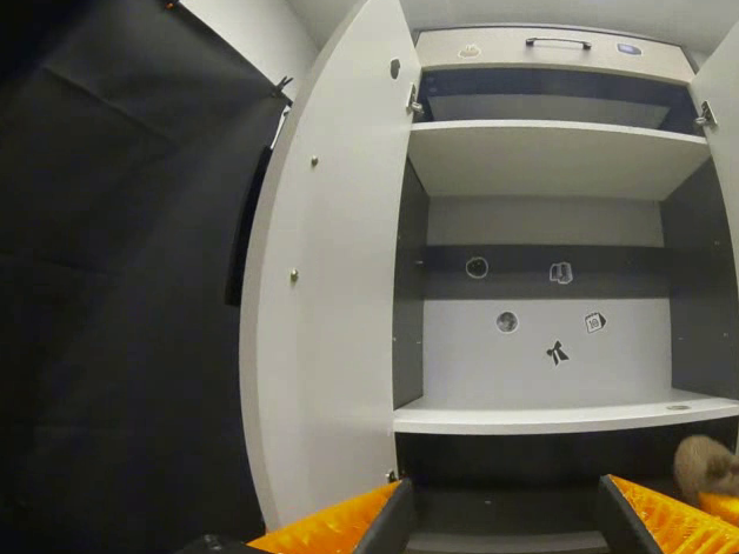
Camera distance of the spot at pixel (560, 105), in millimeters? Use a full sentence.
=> The distance between the lens and the spot at pixel (560, 105) is 581 mm.
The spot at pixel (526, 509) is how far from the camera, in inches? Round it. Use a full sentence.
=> The spot at pixel (526, 509) lies at roughly 17 in from the camera.
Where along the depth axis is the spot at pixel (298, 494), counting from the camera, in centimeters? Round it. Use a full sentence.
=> The camera is separated from the spot at pixel (298, 494) by 22 cm.
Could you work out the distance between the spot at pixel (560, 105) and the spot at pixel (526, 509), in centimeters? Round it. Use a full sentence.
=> The segment joining the spot at pixel (560, 105) and the spot at pixel (526, 509) has a length of 81 cm.
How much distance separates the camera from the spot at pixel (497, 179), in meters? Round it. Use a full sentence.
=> The distance between the lens and the spot at pixel (497, 179) is 0.66 m.
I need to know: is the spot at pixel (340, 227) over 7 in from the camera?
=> yes
